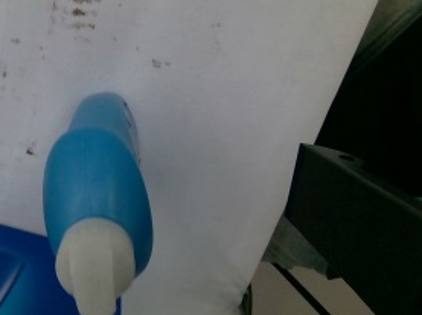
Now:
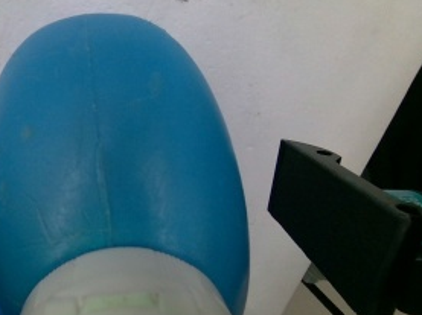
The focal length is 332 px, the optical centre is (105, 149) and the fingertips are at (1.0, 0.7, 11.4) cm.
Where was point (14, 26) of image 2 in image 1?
[44, 88]
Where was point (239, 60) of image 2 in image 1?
[199, 104]
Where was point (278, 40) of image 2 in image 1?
[225, 89]
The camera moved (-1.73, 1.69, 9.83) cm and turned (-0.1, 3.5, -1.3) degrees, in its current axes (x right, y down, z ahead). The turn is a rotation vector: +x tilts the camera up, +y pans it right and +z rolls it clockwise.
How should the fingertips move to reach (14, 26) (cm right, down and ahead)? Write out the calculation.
In image 1: (44, 88)
Lens distortion: small
Corrected for the turn = (44, 88) rotated by (0.1, -3.5, 1.3) degrees = (24, 85)
Shift in y = 85 - 26 = 59 px
Pixels from centre = 85 - 149 = -64 px
Depth = (focal length * move down - pixels from centre * move ahead) / shift = (332 * 1.69 - (-64) * 9.83) / 59 = (561.08 - (-629.12)) / 59 = 1190.2 / 59 = 20.2 cm
Right of the camera = (x - centre x) * depth / focal length = (14 - 105) * 20.2 / 332 = -5.5 cm
Down from the camera = (y - centre y) * depth / focal length = (26 - 149) * 20.2 / 332 = -7.5 cm
Offset = (right, down, depth) - fingertips = (-5.5, -7.5, 20.2) - (1.0, 0.7, 11.4) = (-6.5, -8.2, 8.8) cm
Would closing now pinch that exact spot? no
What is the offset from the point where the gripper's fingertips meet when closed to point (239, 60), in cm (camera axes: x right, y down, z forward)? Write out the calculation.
In image 1: (199, 104)
Lens distortion: small
Corrected for the turn = (199, 104) rotated by (0.1, -3.5, 1.3) degrees = (178, 106)
Shift in x = 178 - 239 = -61 px
Pixels from centre = 178 - 105 = 73 px
Depth = (focal length * move right - pixels from centre * move ahead) / shift = (332 * (-1.73) - 73 * 9.83) / (-61) = (-574.36 - 717.59) / (-61) = -1291.95 / (-61) = 21.2 cm
Right of the camera = (x - centre x) * depth / focal length = (239 - 105) * 21.2 / 332 = 8.6 cm
Down from the camera = (y - centre y) * depth / focal length = (60 - 149) * 21.2 / 332 = -5.7 cm
Offset = (right, down, depth) - fingertips = (8.6, -5.7, 21.2) - (1.0, 0.7, 11.4) = (7.6, -6.4, 9.8) cm
Would closing now pinch that exact spot? no
